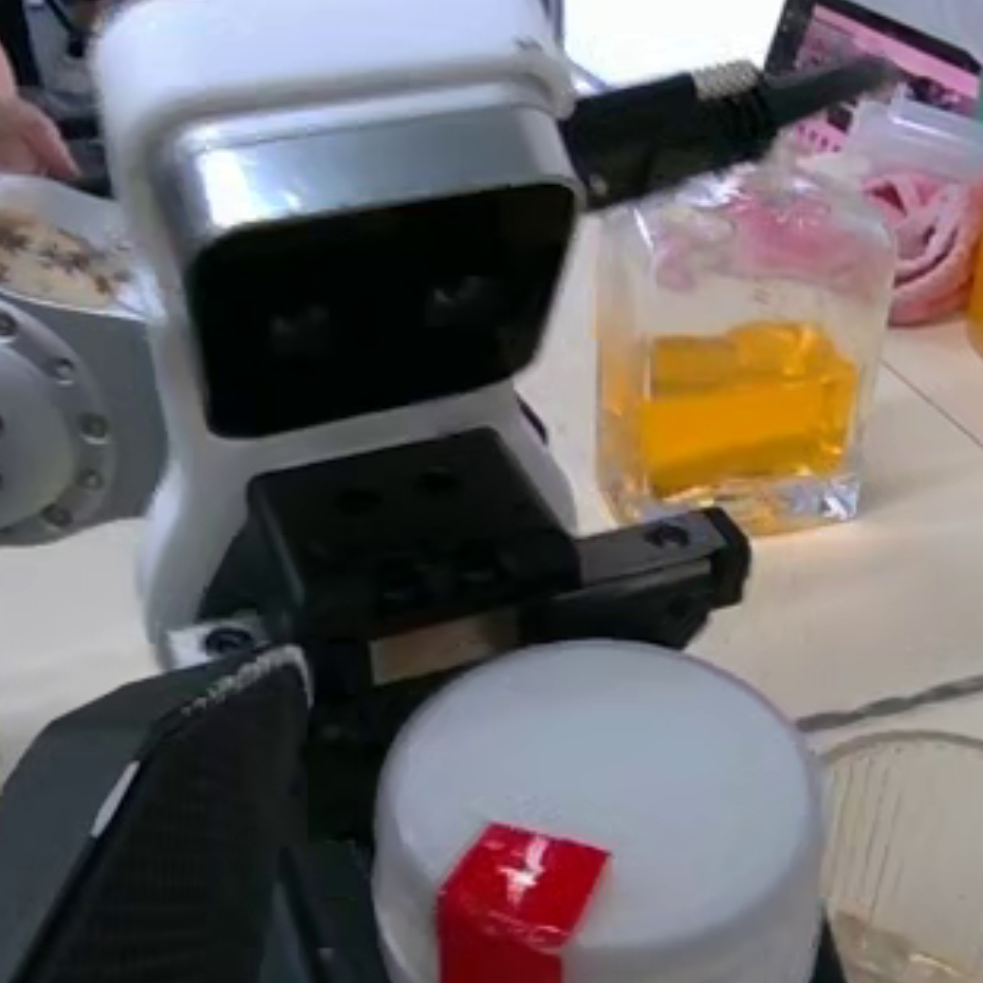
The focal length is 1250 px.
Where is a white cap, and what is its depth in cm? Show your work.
Position in the image: (635, 753)
Endpoints: (375, 878), (816, 878)
Size in the image = 816 - 375 = 441 px
True size: about 3.7 cm
Distance from the camera = focal length * true size / size in the image = 1250 * 3.7 / 441 = 10.5 cm
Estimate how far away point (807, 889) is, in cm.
10.4
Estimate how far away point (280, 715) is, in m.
0.092
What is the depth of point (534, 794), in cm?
10.4
